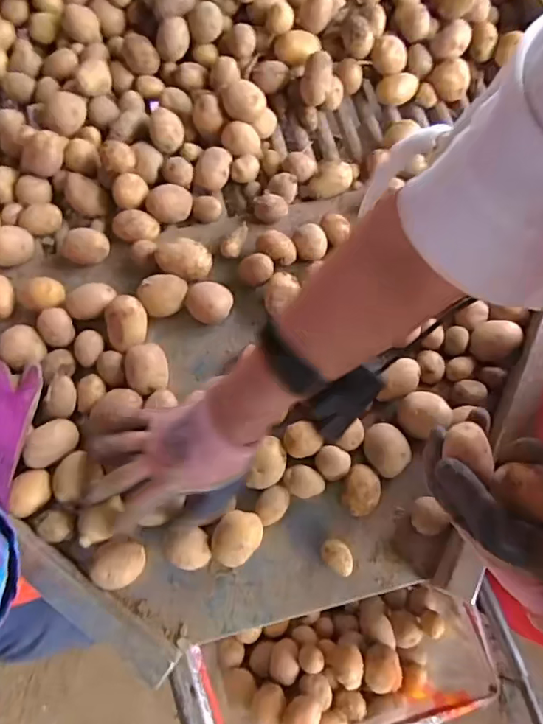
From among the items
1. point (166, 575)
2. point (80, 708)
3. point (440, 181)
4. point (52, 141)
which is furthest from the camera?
point (80, 708)

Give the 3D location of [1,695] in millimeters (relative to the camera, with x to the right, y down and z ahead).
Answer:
(-561, 694, 1098)

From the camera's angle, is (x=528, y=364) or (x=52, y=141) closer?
(x=528, y=364)

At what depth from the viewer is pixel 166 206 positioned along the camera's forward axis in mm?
598

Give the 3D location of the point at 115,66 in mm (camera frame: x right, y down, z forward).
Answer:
(-194, -368, 658)

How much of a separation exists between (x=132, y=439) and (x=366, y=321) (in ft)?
0.808

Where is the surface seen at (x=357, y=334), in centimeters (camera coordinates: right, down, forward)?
(5.9, -1.9, 36.2)

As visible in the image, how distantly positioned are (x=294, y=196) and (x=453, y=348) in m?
0.251

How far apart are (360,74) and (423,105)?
9.0 centimetres

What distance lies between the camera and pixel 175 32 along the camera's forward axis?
2.104ft

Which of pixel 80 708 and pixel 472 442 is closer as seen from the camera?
pixel 472 442

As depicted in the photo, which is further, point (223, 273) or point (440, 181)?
point (223, 273)

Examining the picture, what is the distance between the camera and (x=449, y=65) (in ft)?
2.139

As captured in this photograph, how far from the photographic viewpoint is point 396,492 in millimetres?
523

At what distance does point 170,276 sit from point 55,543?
0.934 feet

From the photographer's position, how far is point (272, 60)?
64.8 cm

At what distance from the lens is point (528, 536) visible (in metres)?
0.371

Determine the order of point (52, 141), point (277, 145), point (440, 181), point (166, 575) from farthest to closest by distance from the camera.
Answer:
1. point (277, 145)
2. point (52, 141)
3. point (166, 575)
4. point (440, 181)

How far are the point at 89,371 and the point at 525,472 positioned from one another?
42.0cm

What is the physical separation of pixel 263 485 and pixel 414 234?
11.69 inches

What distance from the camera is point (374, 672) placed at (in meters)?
0.649

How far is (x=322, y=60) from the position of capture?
2.071 feet

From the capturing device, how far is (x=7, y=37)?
2.191ft
